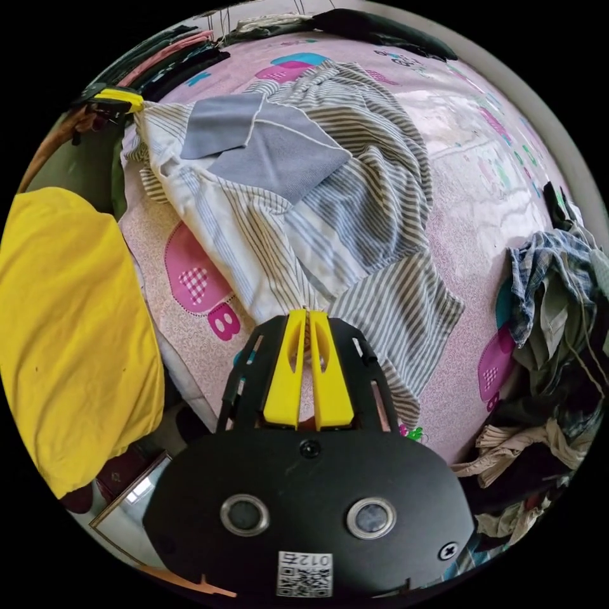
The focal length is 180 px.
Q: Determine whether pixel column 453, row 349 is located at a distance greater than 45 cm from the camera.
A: No
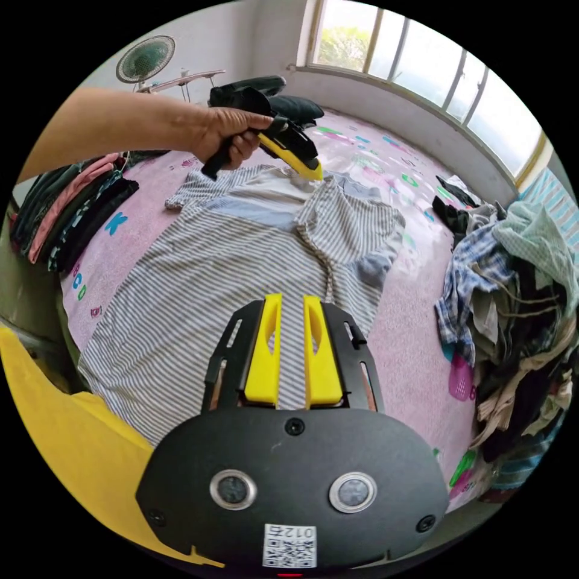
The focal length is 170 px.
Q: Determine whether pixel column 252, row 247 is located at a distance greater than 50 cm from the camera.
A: No
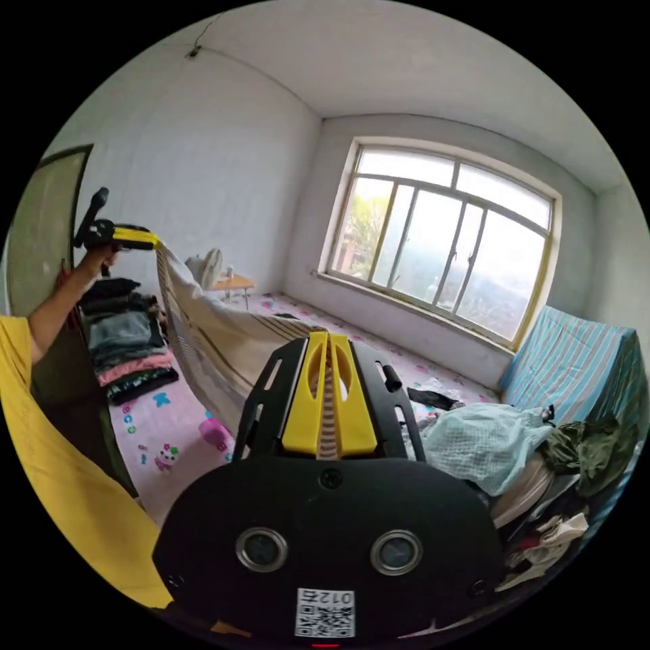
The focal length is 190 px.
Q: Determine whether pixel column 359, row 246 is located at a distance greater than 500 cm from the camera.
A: No
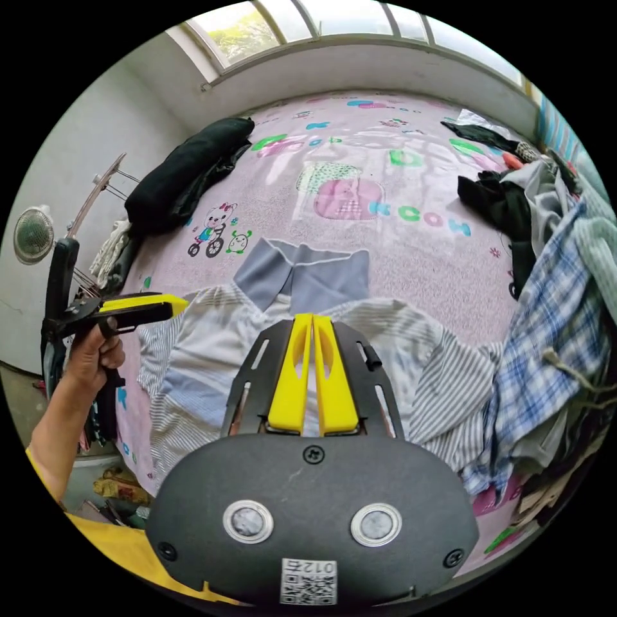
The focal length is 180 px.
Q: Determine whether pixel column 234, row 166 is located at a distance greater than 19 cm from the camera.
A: Yes
